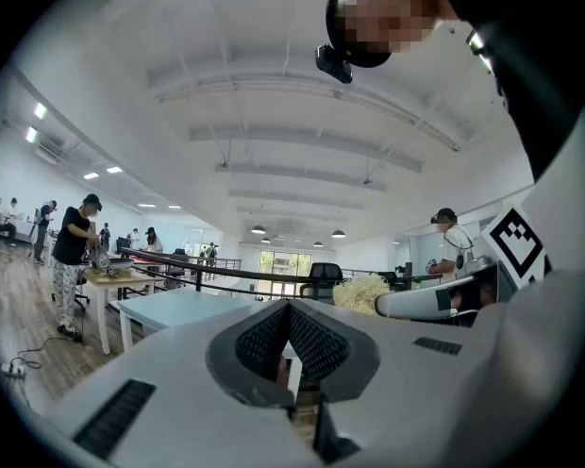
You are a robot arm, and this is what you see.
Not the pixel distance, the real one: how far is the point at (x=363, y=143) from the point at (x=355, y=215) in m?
3.70 m
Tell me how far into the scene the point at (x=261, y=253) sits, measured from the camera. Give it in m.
6.16 m
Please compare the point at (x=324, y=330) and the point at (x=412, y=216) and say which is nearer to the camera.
the point at (x=324, y=330)
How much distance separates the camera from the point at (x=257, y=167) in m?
3.79 m
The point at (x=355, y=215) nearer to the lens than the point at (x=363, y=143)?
no
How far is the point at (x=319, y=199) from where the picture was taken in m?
5.23 m
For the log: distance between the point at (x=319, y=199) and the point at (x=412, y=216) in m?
3.18 m
